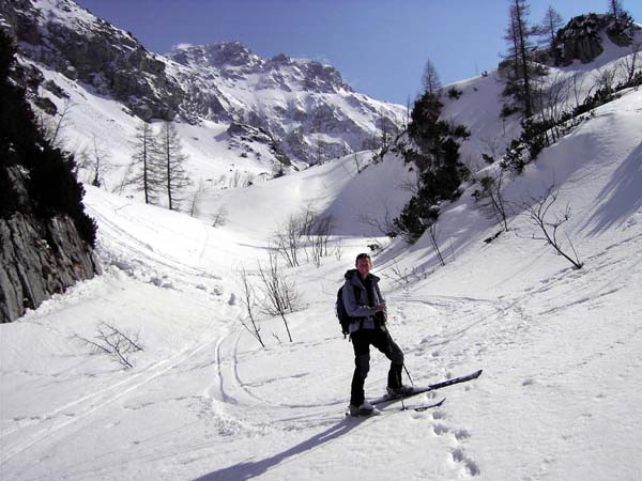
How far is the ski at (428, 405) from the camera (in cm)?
402.3
